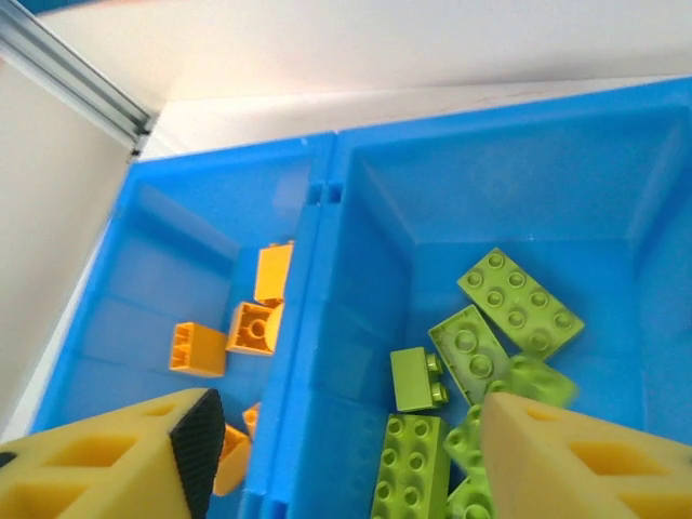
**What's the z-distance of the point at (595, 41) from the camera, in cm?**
roughly 26.4cm

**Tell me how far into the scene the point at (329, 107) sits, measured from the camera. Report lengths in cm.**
roughly 38.6cm

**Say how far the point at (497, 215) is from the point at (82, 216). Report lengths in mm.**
roughly 502mm

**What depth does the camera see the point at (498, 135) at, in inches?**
roughly 7.2in

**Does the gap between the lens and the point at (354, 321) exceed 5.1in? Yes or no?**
yes

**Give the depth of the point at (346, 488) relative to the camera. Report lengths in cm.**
roughly 19.2cm

